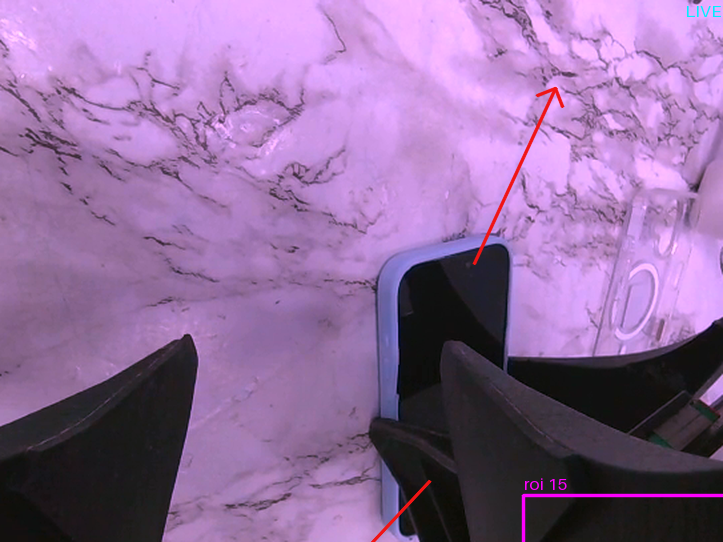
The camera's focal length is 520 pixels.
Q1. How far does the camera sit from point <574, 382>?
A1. It's about 23.8 centimeters away.

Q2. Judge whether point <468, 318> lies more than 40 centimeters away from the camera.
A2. No

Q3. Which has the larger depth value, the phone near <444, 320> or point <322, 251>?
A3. Probably the phone near <444, 320>.

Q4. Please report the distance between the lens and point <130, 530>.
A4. The camera is 9.9 centimeters from point <130, 530>.

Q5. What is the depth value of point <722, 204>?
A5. 35.4 centimeters.

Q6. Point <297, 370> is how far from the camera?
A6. Maybe 21.2 centimeters.

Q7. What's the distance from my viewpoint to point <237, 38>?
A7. The depth is 16.9 centimeters.

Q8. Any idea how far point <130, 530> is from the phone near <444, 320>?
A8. Best guess: 16.4 centimeters.

